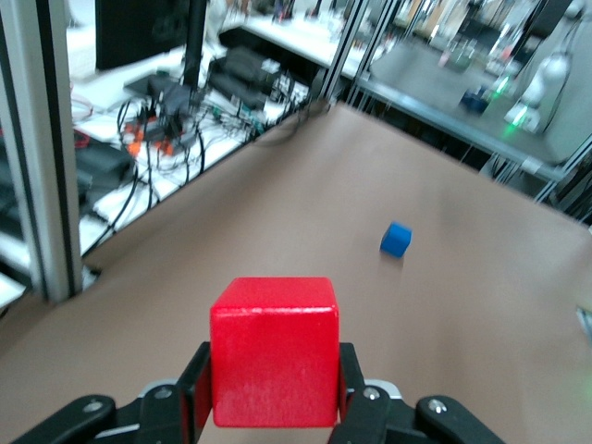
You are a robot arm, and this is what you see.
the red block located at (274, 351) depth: 13.6 cm.
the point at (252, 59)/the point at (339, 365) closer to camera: The point at (339, 365).
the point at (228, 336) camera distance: 13.5 cm.
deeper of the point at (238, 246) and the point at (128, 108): The point at (128, 108).
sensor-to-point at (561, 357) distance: 73.4 cm.
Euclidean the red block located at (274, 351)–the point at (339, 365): 2.6 cm.
